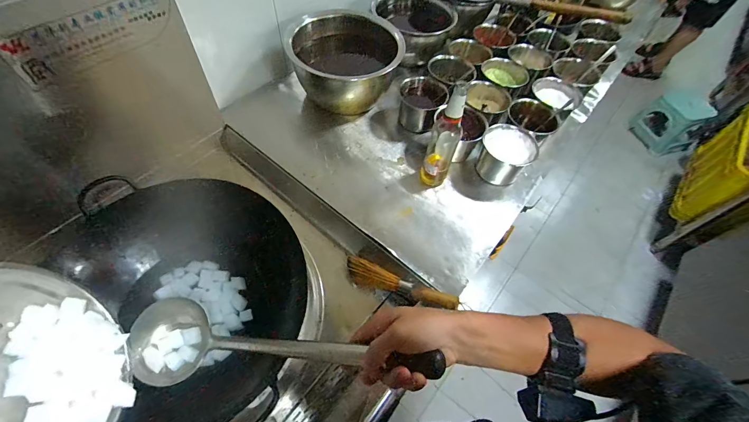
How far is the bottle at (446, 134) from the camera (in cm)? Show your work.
Opposite edges: (461, 81), (430, 187)
True span: about 23.5 cm
Span in the image = sqrt((461 - 430)^2 + (187 - 81)^2) = 110 px
Focal length: about 330 px
Depth = focal length * true span / span in the image = 330 * 23.5 / 110 = 70.5 cm
